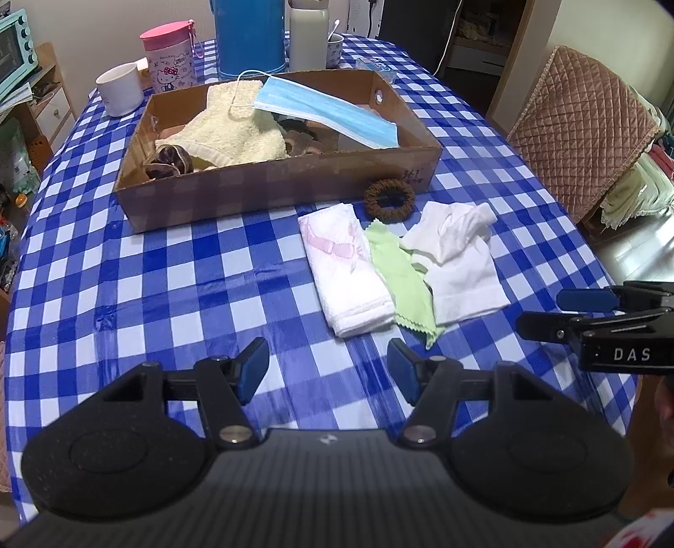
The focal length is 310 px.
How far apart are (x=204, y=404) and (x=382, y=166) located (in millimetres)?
284

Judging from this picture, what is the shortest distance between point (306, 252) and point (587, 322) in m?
0.226

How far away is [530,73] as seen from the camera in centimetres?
140.4

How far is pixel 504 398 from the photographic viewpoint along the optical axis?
0.068 meters

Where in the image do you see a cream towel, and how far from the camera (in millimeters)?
(235, 130), 305 millimeters

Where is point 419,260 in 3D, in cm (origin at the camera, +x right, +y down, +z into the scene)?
(8.6, -0.6, 28.6)

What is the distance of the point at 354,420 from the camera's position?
215mm

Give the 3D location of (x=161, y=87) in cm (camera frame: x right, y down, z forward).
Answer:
(-29.7, -31.8, 43.3)

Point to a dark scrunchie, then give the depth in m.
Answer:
[167,159], 0.286 m

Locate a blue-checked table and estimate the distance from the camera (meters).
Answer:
(167, 273), 0.270 meters

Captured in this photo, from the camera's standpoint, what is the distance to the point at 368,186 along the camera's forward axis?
0.326 m

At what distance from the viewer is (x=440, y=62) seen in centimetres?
89.8

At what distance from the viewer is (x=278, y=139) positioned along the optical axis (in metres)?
0.315

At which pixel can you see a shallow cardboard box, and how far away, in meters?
[274, 186], 0.293 meters

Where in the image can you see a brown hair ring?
(389,198)

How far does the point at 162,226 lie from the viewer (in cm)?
29.4

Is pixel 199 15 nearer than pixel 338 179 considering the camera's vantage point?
No

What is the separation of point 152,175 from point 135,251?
0.080 metres

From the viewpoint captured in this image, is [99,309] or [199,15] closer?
[99,309]

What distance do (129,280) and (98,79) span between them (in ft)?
1.396

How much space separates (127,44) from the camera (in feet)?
2.585

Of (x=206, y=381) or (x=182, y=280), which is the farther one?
(x=182, y=280)

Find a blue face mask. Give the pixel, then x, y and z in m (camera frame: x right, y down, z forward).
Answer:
(328, 110), at (0.001, -0.188, 0.344)
